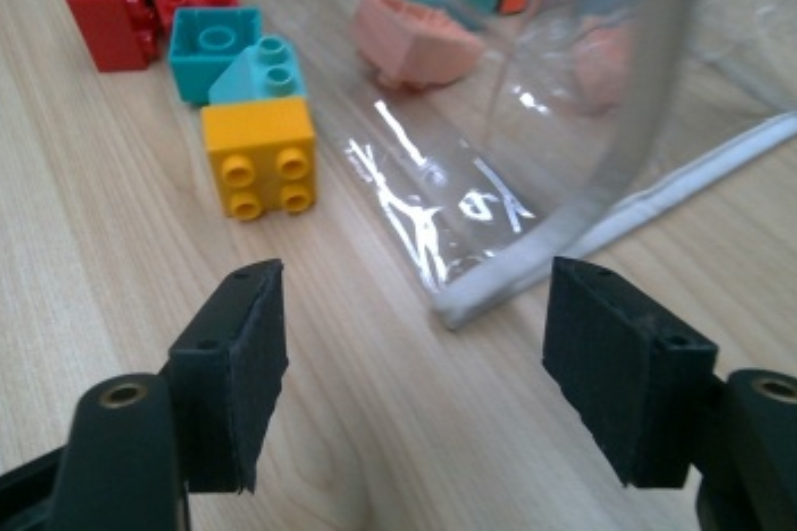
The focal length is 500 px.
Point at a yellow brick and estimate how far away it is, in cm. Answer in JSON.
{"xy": [259, 132], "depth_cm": 14.4}
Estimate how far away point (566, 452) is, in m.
0.13
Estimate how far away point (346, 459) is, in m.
0.13
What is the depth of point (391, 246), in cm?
16.5
